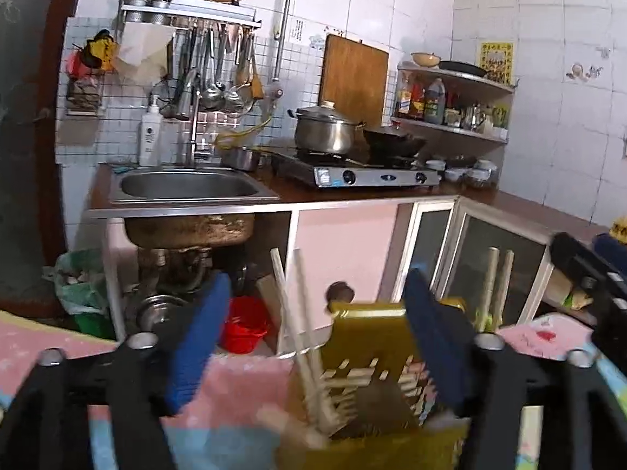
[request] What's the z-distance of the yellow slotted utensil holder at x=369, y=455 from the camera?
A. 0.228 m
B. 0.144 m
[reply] B. 0.144 m
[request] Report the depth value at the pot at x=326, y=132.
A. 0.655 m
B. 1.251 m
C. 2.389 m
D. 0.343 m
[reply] B. 1.251 m
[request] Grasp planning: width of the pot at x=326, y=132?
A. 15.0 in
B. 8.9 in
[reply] B. 8.9 in
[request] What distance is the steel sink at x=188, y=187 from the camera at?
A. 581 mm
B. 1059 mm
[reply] B. 1059 mm
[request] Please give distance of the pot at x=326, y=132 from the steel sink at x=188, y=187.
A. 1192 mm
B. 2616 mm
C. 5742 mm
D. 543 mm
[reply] D. 543 mm
